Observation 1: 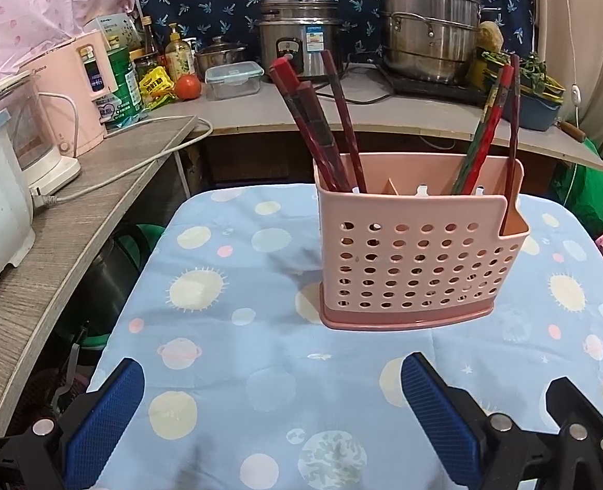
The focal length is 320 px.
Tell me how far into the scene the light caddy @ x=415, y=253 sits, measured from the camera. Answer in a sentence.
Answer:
The camera sees the light caddy @ x=415, y=253 at a depth of 0.227 m.
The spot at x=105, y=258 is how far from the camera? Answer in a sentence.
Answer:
From the viewpoint of this photo, the spot at x=105, y=258 is 0.492 m away.
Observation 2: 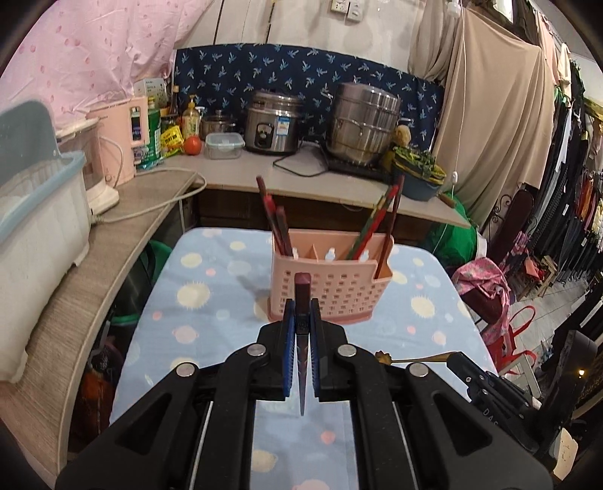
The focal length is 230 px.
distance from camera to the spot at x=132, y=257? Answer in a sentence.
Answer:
Relative to the camera, the spot at x=132, y=257 sits at a depth of 0.332 m.
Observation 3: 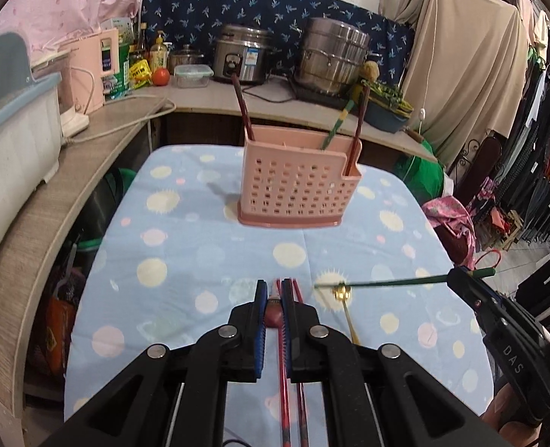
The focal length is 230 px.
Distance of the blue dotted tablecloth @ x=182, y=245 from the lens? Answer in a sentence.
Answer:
Measured from the camera, the blue dotted tablecloth @ x=182, y=245 is 0.326 m away.
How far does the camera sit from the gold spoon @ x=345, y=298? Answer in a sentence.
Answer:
The camera sees the gold spoon @ x=345, y=298 at a depth of 0.314 m.
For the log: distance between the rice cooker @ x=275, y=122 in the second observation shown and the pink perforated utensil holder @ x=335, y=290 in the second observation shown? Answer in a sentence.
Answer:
A string stretched from the rice cooker @ x=275, y=122 in the second observation shown to the pink perforated utensil holder @ x=335, y=290 in the second observation shown would measure 0.744 m.
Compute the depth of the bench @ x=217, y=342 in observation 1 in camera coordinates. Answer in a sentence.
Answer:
The bench @ x=217, y=342 in observation 1 lies at roughly 0.285 m from the camera.
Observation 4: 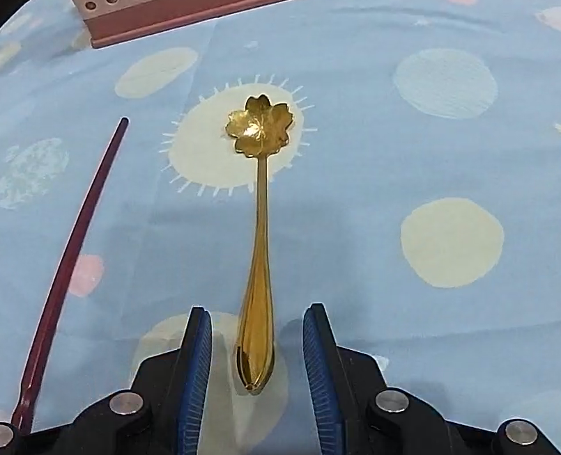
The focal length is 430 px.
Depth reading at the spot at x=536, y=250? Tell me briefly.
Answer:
The depth of the spot at x=536, y=250 is 0.127 m.
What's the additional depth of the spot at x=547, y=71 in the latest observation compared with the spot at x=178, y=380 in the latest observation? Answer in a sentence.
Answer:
Depth-wise, the spot at x=547, y=71 in the latest observation exceeds the spot at x=178, y=380 in the latest observation by 0.080 m.
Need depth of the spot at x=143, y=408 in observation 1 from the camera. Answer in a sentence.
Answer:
From where the picture was taken, the spot at x=143, y=408 in observation 1 is about 0.231 m away.
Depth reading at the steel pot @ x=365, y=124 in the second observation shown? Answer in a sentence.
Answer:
The distance from the camera to the steel pot @ x=365, y=124 in the second observation shown comes out to 0.755 m.
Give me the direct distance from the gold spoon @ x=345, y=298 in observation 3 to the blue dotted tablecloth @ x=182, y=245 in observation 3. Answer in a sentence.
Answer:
Going straight from the gold spoon @ x=345, y=298 in observation 3 to the blue dotted tablecloth @ x=182, y=245 in observation 3 covers 0.251 m.
